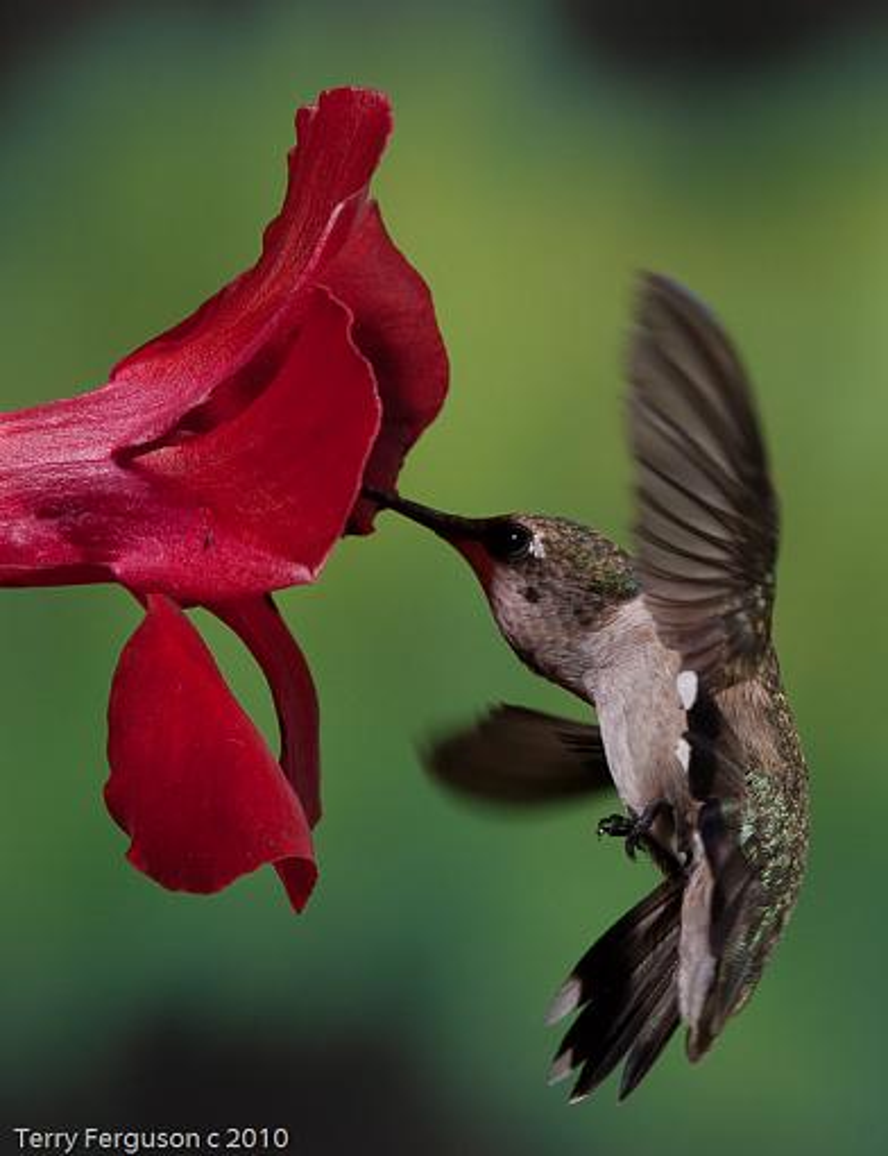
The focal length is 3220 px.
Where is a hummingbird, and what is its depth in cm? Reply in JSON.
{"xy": [658, 697], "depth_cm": 37.7}
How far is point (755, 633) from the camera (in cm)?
37.1
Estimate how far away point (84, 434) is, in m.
0.344
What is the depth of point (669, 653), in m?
0.378
